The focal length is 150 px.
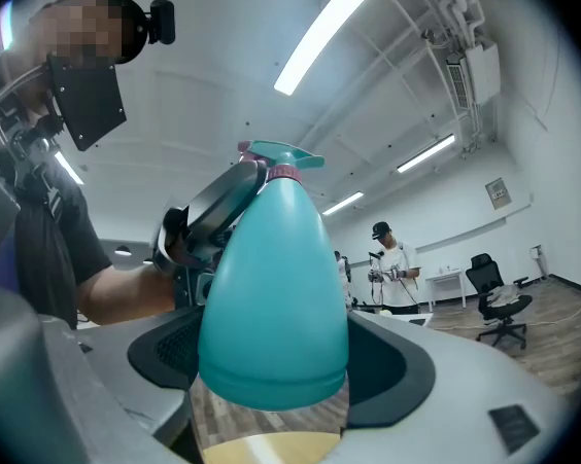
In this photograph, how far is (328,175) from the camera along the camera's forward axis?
15.569 ft

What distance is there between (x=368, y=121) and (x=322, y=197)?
3.081 meters

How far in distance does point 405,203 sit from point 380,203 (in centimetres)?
95.5

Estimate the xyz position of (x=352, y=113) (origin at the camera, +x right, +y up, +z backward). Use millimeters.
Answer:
(1253, 2273, -2538)

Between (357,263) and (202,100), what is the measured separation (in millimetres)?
7422

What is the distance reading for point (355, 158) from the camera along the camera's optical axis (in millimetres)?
4092

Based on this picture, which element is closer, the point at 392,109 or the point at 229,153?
the point at 392,109

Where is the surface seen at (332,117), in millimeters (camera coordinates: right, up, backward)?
(900, 2331, -2777)

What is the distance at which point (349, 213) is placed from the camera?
267.81 inches

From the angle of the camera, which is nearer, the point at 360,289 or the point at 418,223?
the point at 418,223

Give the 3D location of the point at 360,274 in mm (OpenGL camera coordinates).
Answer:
(2980, -1791, -6384)

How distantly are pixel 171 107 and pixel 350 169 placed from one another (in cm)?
490.3

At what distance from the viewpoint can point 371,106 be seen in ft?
8.397

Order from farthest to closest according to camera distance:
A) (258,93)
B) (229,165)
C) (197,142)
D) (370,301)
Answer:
(370,301), (229,165), (197,142), (258,93)

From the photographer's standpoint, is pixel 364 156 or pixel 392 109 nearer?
pixel 392 109

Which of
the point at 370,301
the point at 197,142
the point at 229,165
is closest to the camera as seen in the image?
the point at 197,142

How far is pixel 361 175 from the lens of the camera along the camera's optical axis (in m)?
4.540

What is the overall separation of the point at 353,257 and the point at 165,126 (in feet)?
25.343

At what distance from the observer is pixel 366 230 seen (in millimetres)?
6083

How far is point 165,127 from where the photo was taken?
252.4cm

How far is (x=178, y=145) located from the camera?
309.9 cm

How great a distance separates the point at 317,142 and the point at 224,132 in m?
2.162

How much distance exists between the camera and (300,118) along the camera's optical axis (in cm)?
295.9
